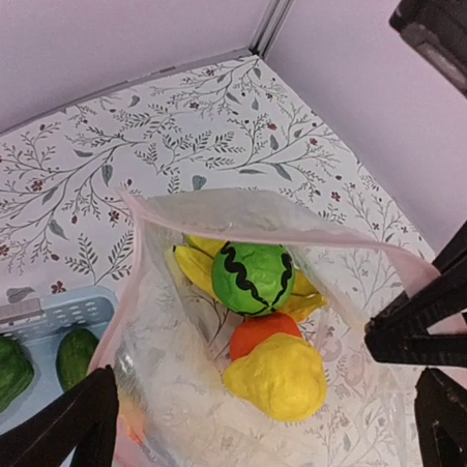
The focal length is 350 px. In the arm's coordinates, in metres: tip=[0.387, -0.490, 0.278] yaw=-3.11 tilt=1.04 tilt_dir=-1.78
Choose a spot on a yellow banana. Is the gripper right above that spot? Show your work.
Yellow banana: pixel (194, 262)
Spot straight below the gripper: (164, 398)
Offset right in the picture: about 0.012 m
Offset up in the picture: about 0.135 m
Picture right, in the arm's axes = (cos(yaw), sin(yaw)) = (cos(-3.11), sin(-3.11)) = (-1.000, -0.032)
Picture up, in the arm's axes = (-sin(yaw), cos(yaw)) = (0.032, -1.000)
Move = offset right * picture right + offset up * picture up = 0.012 * (-1.000, -0.032) + 0.135 * (0.032, -1.000) = (-0.008, -0.135) m
Goal = tip + move = (0.387, -0.490) + (-0.008, -0.135) = (0.379, -0.625) m
Distance to move = sqrt((-0.008)^2 + (-0.135)^2) = 0.135 m
Lined up (within 0.02 m)? 0.135 >= 0.02, so no
